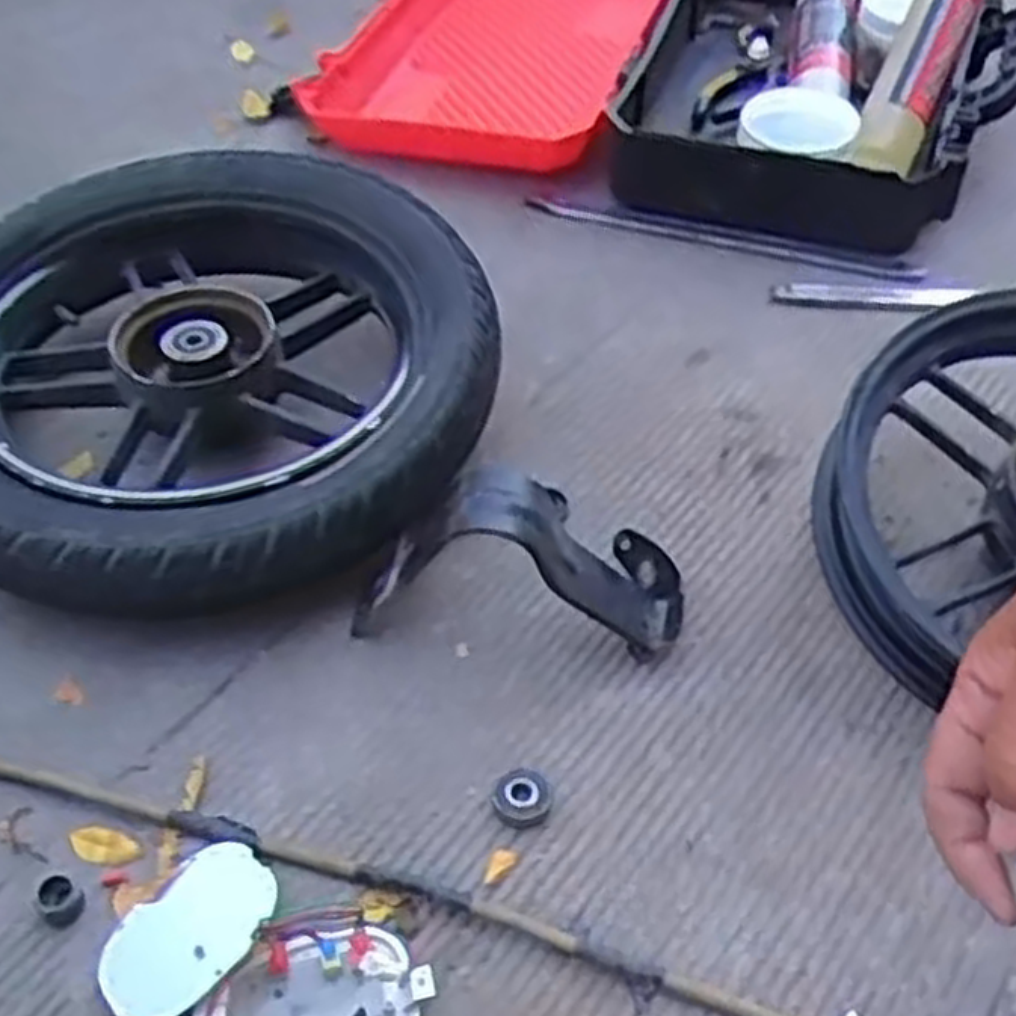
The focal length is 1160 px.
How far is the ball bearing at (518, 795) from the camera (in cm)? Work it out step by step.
Endpoints: (491, 798), (553, 798)
Actual span ≈ 3.0 cm
Span in the image = 553 - 491 = 62 px
Distance from the camera = focal length · actual span / span in the image = 1160 · 3.0 / 62 = 56.1 cm
